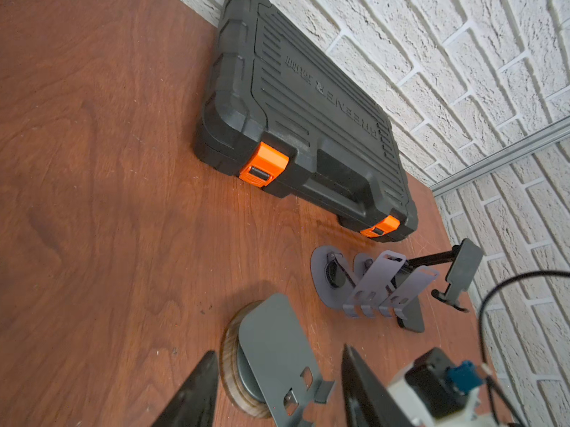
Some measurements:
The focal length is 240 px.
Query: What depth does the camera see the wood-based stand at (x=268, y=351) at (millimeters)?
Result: 206 mm
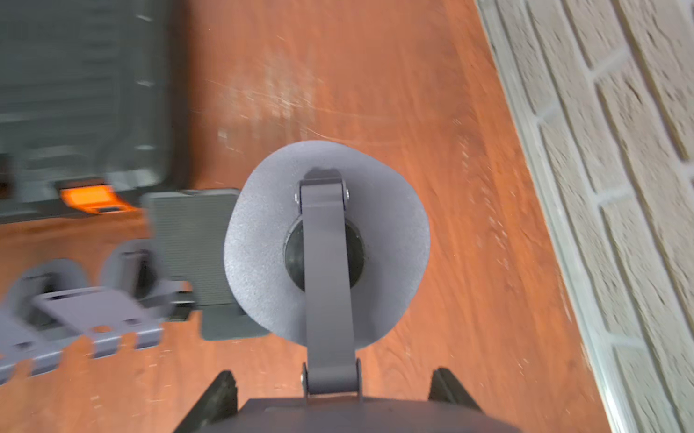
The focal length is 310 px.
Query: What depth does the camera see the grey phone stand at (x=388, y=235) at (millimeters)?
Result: 135 mm
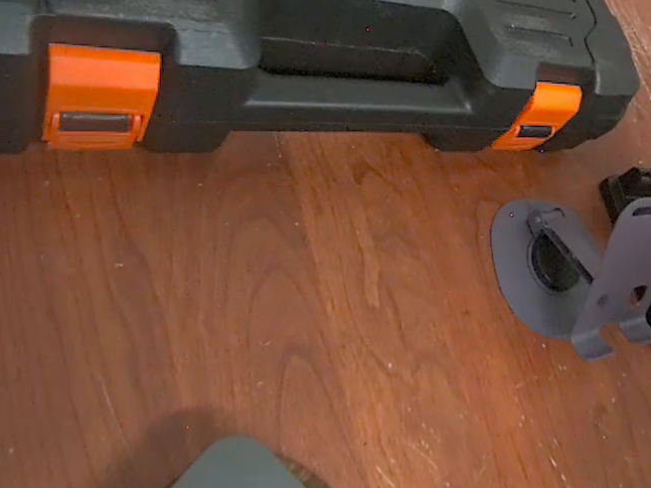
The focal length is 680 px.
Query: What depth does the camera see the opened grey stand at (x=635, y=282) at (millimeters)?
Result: 336 mm
